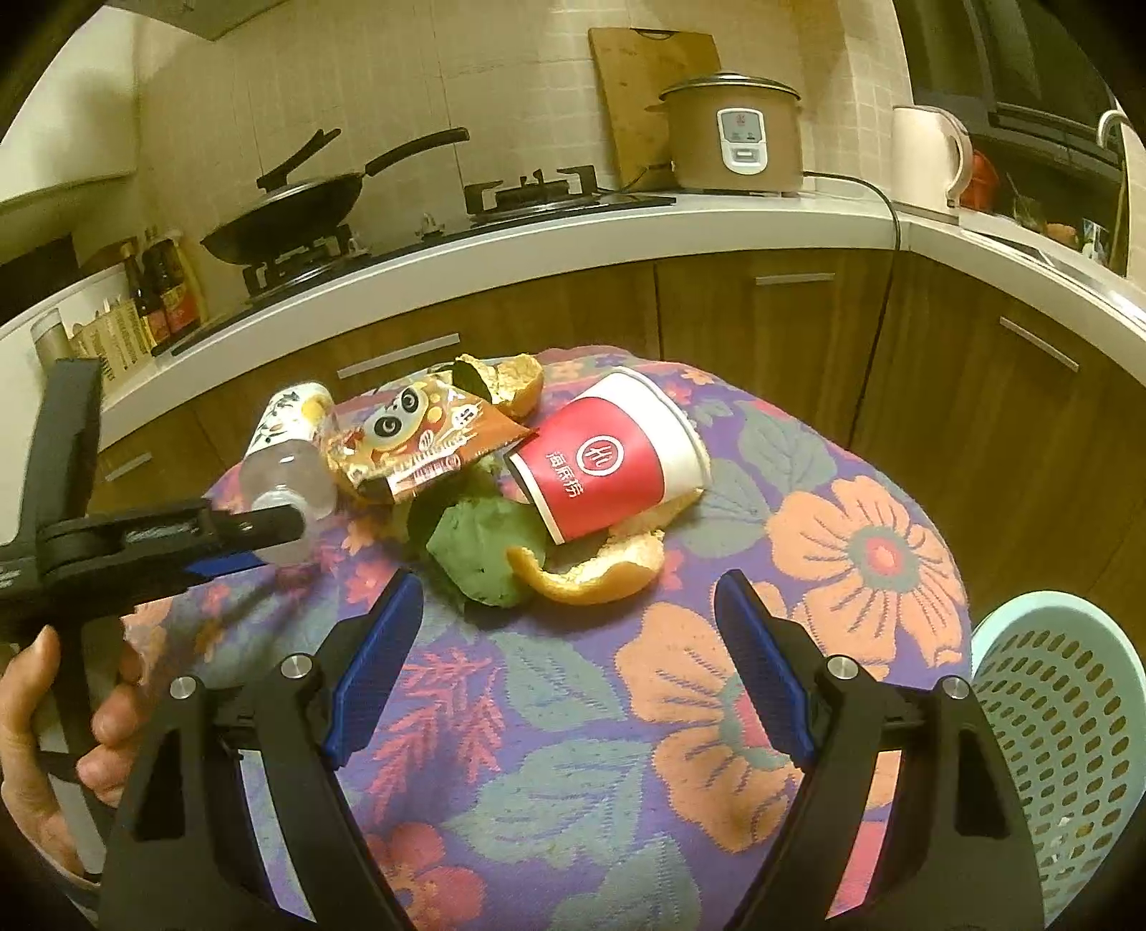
Query: Check whether the width of the red cup near (618, 450) is under 20 cm.
Result: Yes.
Query: Which has the larger distance to the camera, the red cup near (618, 450) or the rice cooker near (734, 127)?
Result: The rice cooker.
Query: From the floral cloth near (559, 768), how far is the red cup near (618, 450) (centimeters)?
Result: About 12.9 cm.
